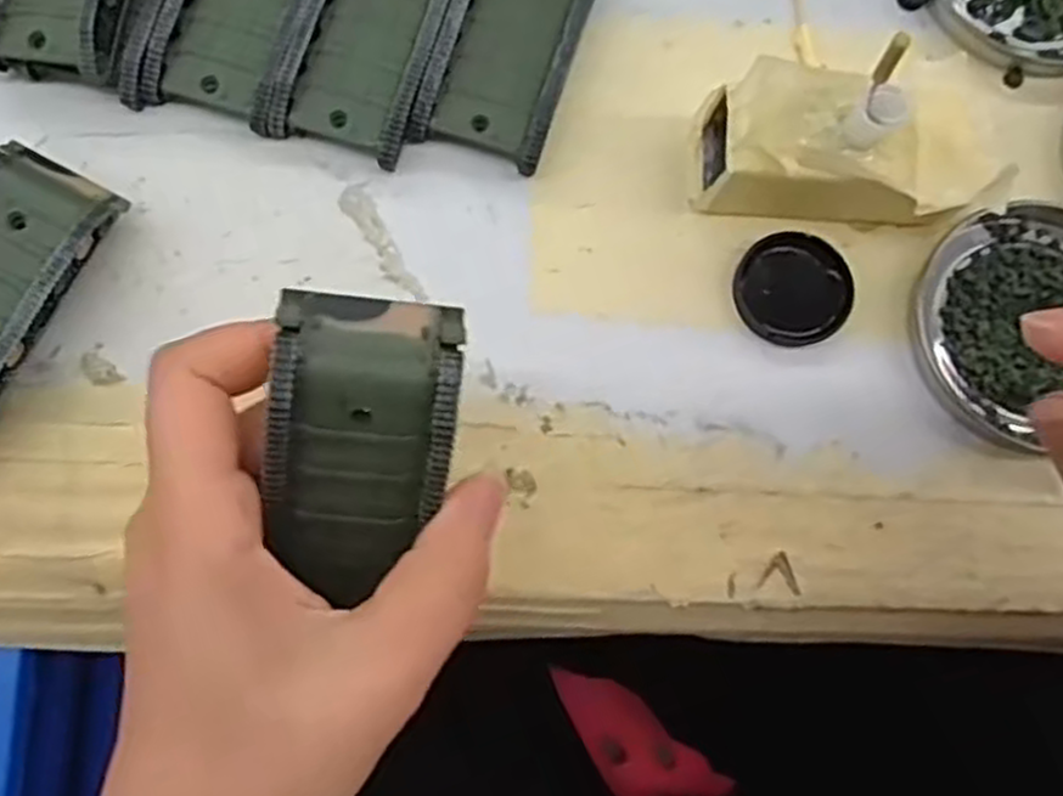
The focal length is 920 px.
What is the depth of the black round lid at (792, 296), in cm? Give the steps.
Edges: (730, 288), (854, 288)
Real span ≈ 3.9 cm
Span in the image = 854 - 730 = 124 px
Distance from the camera = focal length * real span / span in the image = 920 * 3.9 / 124 = 28.9 cm
